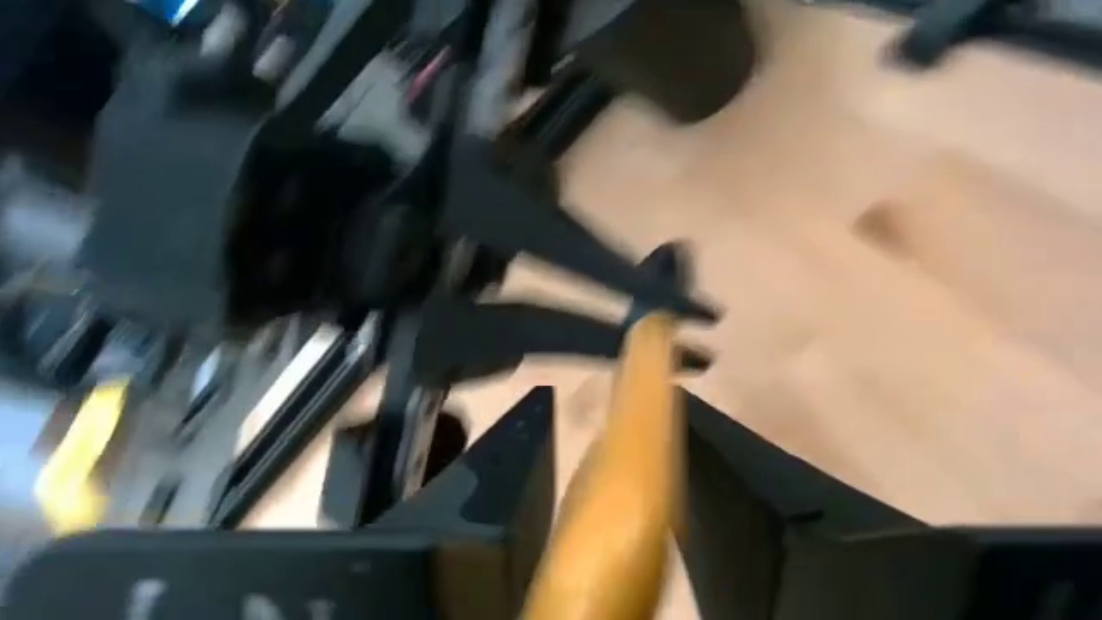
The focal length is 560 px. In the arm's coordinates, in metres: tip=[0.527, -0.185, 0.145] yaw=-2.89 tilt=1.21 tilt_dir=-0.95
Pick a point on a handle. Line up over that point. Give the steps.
Handle: pixel (629, 465)
Spot straight below the gripper: (865, 565)
Error right in the image: about 0.014 m (measured in the arm's xy plane; from this camera angle, the point appears left of the landing spot)
Error up in the image: about -0.021 m (measured in the arm's xy plane; from this camera angle, the point appears above the landing spot)
Image right, in the arm's axes = (cos(yaw), sin(yaw)) = (cos(-2.89), sin(-2.89)) = (-0.969, -0.249)
Image up, in the arm's axes = (-sin(yaw), cos(yaw)) = (0.249, -0.969)
Move = error right * image right + error up * image up = 0.014 * (-0.969, -0.249) + (-0.021) * (0.249, -0.969) = (-0.019, 0.017) m
Target = tip + move = (0.527, -0.185) + (-0.019, 0.017) = (0.508, -0.168) m
Length of the move = sqrt((-0.019)^2 + 0.017^2) = 0.025 m
Lined up before the move (within 0.02 m)? 0.025 >= 0.02, so no
